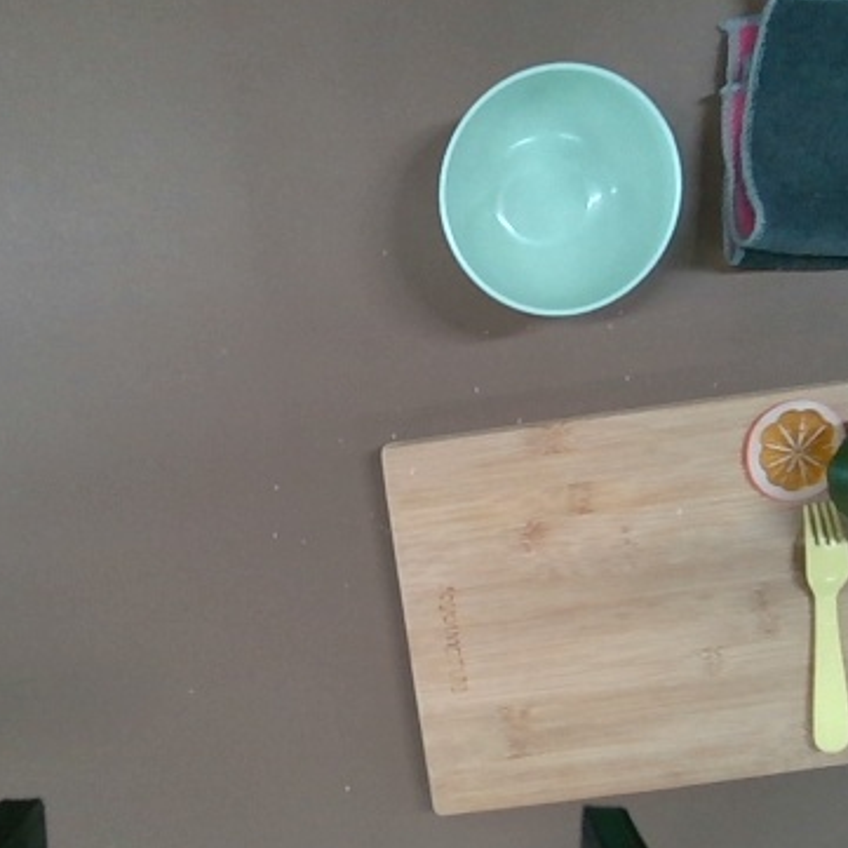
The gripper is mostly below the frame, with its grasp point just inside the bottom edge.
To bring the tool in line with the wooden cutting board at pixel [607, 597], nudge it right.
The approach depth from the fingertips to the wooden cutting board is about 37 centimeters.
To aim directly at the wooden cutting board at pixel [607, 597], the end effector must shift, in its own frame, down.
